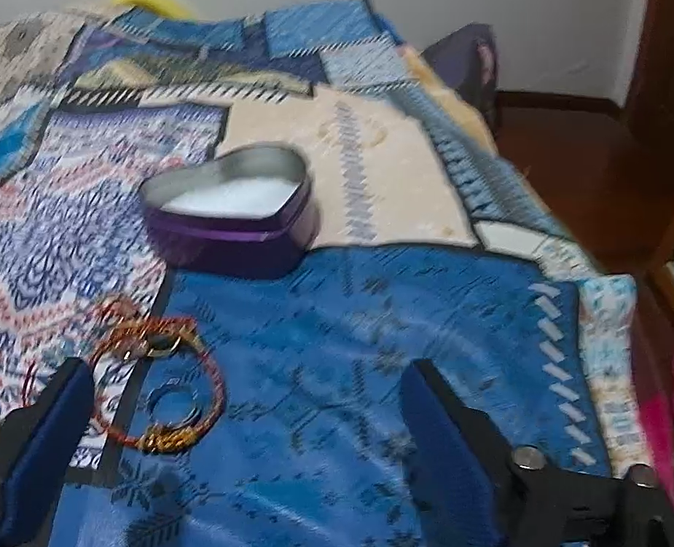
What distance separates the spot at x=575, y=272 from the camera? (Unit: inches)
9.7 inches.
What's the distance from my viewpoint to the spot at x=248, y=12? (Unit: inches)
50.8 inches.
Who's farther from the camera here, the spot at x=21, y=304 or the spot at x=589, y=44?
The spot at x=589, y=44.
